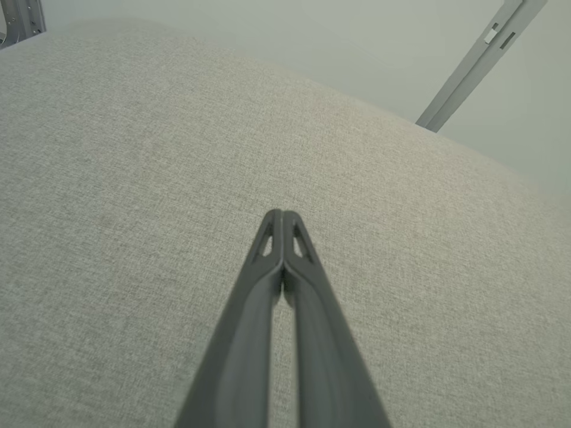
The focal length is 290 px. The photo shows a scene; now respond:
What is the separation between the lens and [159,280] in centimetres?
15.7

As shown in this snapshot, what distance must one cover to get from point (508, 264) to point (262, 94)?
285mm

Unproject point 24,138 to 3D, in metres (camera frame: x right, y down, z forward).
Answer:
(-0.177, -0.051, 0.181)

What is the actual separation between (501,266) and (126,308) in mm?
288

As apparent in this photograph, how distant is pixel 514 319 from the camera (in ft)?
0.725

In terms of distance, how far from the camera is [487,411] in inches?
6.89

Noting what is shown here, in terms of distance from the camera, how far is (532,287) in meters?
0.249

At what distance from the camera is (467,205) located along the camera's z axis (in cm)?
29.6

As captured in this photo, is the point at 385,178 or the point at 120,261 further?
the point at 385,178

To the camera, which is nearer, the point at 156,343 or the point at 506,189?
the point at 156,343

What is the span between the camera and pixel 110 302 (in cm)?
14.3

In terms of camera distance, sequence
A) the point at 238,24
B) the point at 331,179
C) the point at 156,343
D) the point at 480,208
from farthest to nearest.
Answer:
1. the point at 238,24
2. the point at 480,208
3. the point at 331,179
4. the point at 156,343

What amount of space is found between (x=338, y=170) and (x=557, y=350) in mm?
216

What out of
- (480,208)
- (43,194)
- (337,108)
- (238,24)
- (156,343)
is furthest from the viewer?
(238,24)

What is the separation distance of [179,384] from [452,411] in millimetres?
154

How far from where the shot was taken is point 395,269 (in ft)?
0.700

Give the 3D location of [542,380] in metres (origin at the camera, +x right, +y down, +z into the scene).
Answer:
(0.176, 0.114, 0.198)

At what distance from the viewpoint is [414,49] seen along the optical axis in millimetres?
595

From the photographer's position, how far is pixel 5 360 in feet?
0.387

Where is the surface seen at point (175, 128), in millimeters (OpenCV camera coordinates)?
(-90, -70, 230)

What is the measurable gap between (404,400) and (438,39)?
2.172 ft

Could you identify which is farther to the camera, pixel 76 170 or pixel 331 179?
pixel 331 179

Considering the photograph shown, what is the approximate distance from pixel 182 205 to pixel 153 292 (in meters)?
0.059
